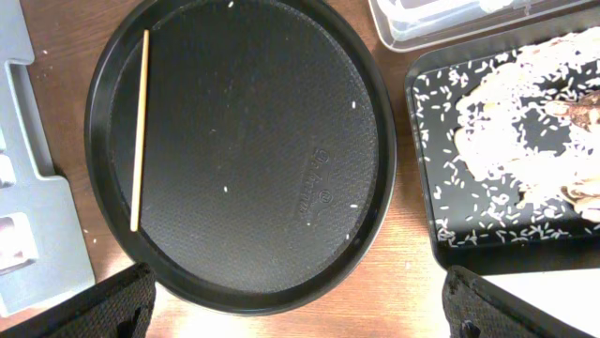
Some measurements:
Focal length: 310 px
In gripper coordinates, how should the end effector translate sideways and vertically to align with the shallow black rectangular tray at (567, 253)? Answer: 22.0 centimeters right, 9.4 centimeters down.
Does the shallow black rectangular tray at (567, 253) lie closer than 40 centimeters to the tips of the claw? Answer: Yes.
